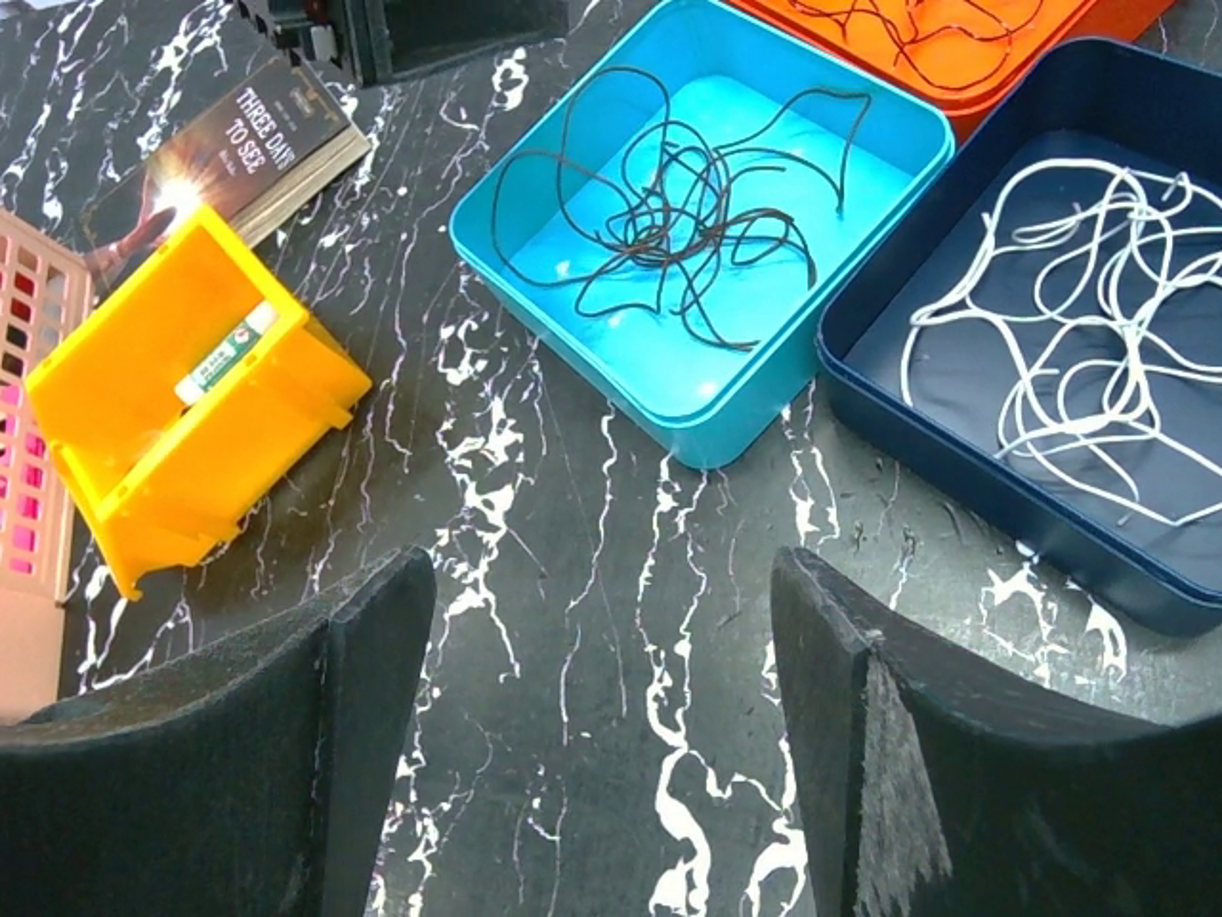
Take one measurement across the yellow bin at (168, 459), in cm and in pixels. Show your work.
Actual size ≈ 13.3 cm
Edges: (87, 320), (260, 498)
Size in the image = √((260 - 87)² + (498 - 320)²) = 248 px
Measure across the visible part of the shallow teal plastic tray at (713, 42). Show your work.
Actual size ≈ 19.0 cm
Edges: (571, 363), (837, 61)
Size in the image = √((837 - 571)² + (363 - 61)²) = 402 px
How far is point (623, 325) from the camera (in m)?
0.433
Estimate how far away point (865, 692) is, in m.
0.090
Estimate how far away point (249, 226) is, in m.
0.536
